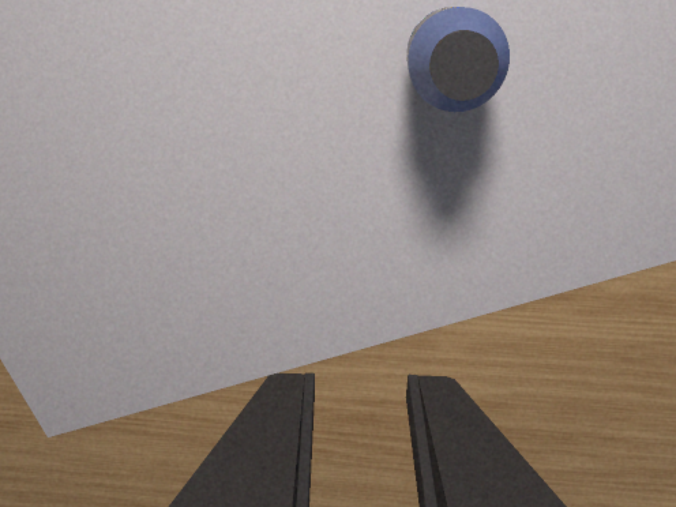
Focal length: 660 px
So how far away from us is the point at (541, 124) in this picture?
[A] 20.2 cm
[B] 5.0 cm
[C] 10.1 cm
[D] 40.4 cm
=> D
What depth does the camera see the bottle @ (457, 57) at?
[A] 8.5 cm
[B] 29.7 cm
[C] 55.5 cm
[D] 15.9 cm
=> B
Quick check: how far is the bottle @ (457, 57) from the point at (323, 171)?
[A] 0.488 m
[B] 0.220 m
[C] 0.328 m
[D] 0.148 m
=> D
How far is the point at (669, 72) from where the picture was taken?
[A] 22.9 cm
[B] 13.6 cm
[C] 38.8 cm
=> C
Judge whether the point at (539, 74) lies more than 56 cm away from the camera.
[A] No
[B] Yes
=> A
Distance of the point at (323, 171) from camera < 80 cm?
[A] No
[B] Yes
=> B
